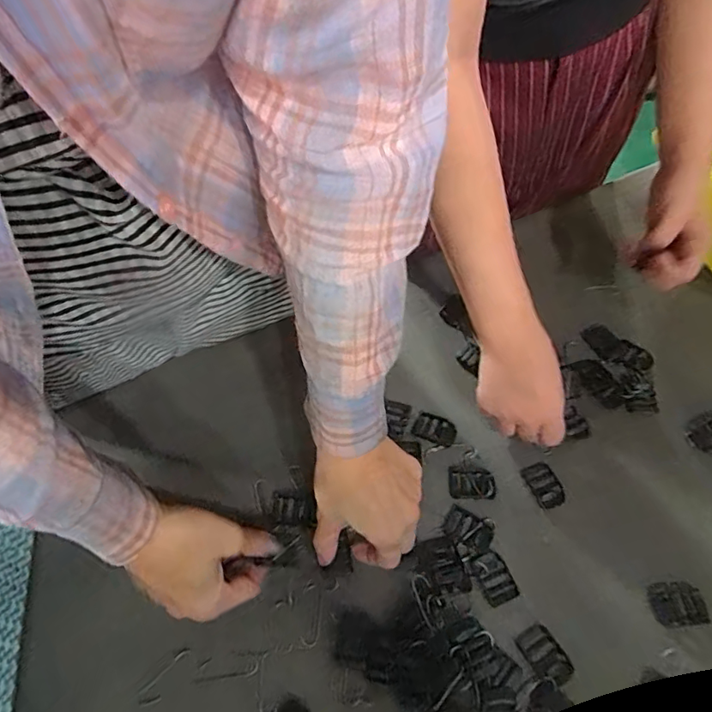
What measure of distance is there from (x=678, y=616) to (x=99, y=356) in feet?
1.660

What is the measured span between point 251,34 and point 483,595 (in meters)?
0.403

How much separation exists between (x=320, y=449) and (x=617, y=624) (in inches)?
10.36

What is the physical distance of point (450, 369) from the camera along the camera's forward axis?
537mm

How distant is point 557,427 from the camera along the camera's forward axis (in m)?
0.451

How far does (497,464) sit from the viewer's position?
0.479m

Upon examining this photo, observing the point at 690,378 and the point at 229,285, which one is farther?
the point at 690,378

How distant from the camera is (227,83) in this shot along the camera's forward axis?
0.917ft

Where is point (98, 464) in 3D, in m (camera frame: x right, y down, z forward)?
(-0.153, 0.064, 0.317)

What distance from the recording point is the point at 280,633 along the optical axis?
1.359ft

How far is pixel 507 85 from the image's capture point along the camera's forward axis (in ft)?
1.568

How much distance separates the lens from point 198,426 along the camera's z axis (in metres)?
0.515

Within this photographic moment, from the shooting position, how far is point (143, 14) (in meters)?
0.173

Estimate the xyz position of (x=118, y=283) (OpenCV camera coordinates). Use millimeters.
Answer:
(-152, -46, 342)

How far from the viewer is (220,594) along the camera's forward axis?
0.363 m

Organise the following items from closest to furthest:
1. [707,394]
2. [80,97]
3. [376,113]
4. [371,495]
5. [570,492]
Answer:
1. [80,97]
2. [376,113]
3. [371,495]
4. [570,492]
5. [707,394]

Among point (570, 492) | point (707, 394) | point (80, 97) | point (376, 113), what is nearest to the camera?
point (80, 97)

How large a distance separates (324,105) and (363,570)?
0.348 meters

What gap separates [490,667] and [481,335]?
25.0cm

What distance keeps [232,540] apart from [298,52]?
293 millimetres

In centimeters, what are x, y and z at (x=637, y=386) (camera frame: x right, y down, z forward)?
(26.7, 2.9, 50.7)

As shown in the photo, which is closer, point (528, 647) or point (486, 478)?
point (528, 647)

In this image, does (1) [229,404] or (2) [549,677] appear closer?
(2) [549,677]
